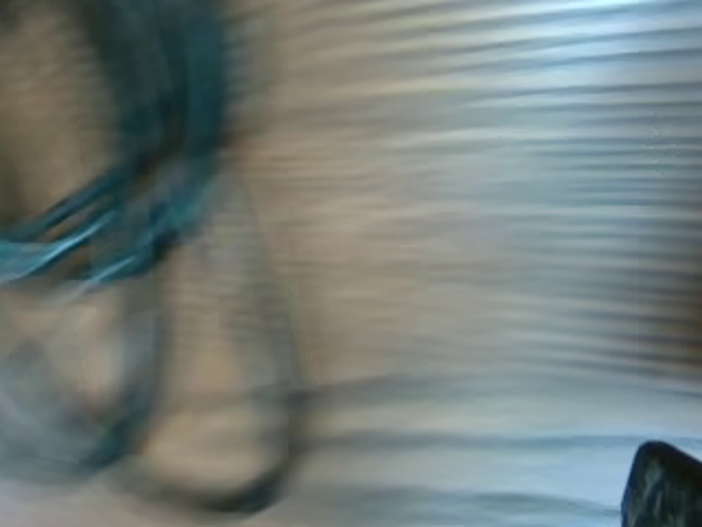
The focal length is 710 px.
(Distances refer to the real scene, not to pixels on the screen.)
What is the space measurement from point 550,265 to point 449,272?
1.8 centimetres

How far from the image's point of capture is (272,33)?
0.14 metres

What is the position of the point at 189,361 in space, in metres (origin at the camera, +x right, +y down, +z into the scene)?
(-0.039, 0.024, 0.170)

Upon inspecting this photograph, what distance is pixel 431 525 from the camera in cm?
15.1

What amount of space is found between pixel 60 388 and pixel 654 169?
0.517ft

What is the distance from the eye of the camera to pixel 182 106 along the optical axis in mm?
155

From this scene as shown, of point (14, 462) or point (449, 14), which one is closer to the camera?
point (449, 14)

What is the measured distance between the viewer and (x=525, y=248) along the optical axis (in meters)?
0.13

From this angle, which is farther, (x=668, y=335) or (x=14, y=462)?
(x=14, y=462)

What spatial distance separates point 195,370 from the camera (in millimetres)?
170

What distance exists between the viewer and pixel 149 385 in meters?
0.18

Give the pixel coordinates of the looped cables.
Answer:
[47, 110]

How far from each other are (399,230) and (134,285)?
0.07 m

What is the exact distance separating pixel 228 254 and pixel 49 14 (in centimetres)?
7.7

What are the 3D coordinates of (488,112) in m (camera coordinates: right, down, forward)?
(0.024, -0.027, 0.127)

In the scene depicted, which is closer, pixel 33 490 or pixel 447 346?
pixel 447 346

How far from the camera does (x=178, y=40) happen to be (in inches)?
5.97

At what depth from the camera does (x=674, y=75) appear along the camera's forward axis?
0.11m
